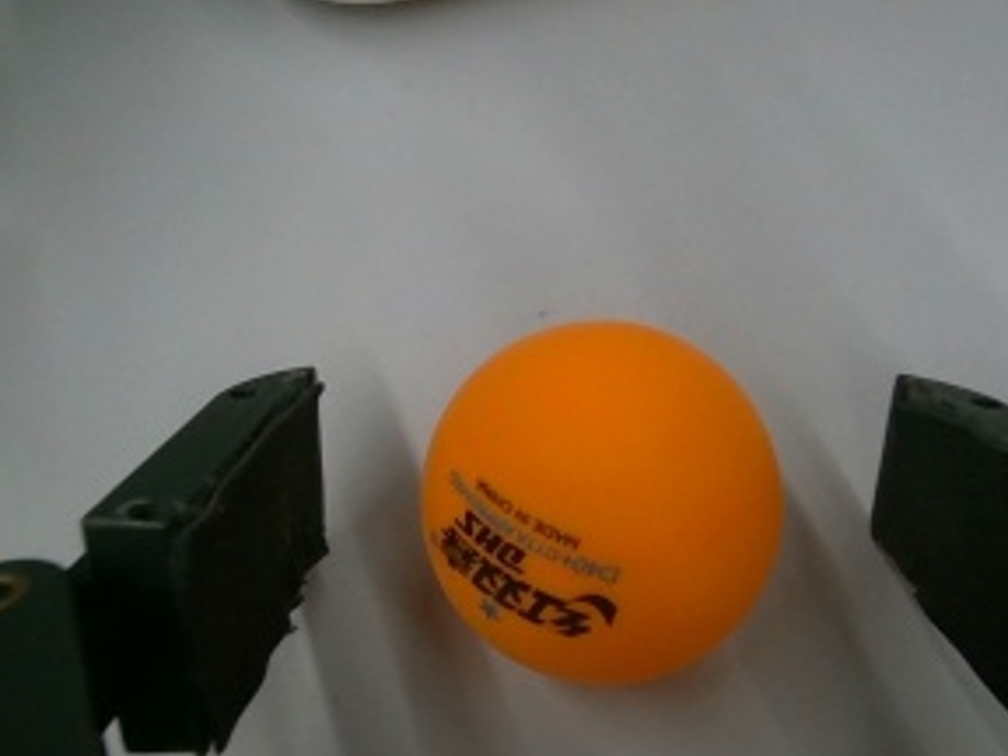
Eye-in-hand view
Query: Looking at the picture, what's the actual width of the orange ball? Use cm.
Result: roughly 3.8 cm
